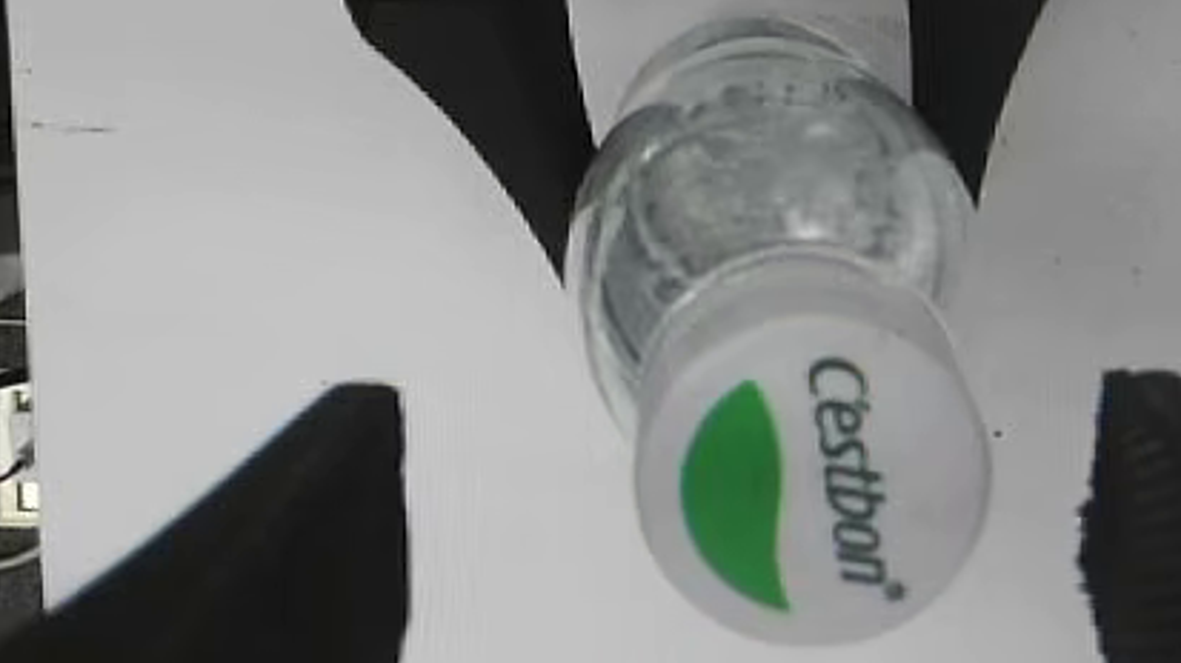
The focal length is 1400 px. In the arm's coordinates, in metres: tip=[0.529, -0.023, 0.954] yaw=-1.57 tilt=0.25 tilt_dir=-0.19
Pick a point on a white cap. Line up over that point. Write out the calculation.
White cap: pixel (813, 478)
Where the gripper would land: (757, 482)
Gap right in the image: about 0.004 m
Gap up in the image: about 0.001 m
Image right, in the arm's axes = (cos(yaw), sin(yaw)) = (cos(-1.57), sin(-1.57)) = (0.001, -1.000)
Image up, in the arm's axes = (-sin(yaw), cos(yaw)) = (1.000, 0.001)
Move = gap right * image right + gap up * image up = 0.004 * (0.001, -1.000) + 0.001 * (1.000, 0.001) = (0.001, -0.004) m
New position = tip + move = (0.529, -0.023) + (0.001, -0.004) = (0.530, -0.027) m
Distance to move = sqrt(0.001^2 + (-0.004)^2) = 0.004 m
Lined up already (within 0.02 m)? 0.004 < 0.02, so yes
